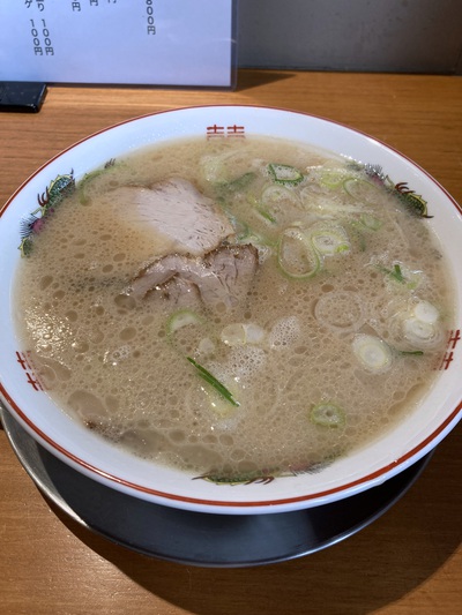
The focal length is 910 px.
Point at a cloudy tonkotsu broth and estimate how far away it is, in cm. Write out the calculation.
Pixel: (260, 338)
Edge pixels: (17, 304), (451, 310)
Size in the image = sqrt((451 - 17)^2 + (310 - 304)^2) = 434 px
True size ≈ 18.6 cm
Distance from the camera = focal length * true size / size in the image = 910 * 18.6 / 434 = 39.0 cm
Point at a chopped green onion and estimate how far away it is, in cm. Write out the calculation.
Pixel: (214, 382)
Edge pixels: (186, 357), (238, 405)
Size in the image = sqrt((238 - 186)^2 + (405 - 357)^2) = 71 px
True size ≈ 2.8 cm
Distance from the camera = focal length * true size / size in the image = 910 * 2.8 / 71 = 35.9 cm
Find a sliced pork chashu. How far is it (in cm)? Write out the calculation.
Pixel: (201, 277)
Edge pixels: (131, 285), (255, 271)
Size in the image = sqrt((255 - 131)^2 + (285 - 271)^2) = 125 px
True size ≈ 5.5 cm
Distance from the camera = focal length * true size / size in the image = 910 * 5.5 / 125 = 40.0 cm
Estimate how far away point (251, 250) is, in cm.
40.3
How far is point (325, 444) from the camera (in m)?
0.348
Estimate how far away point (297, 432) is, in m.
0.352
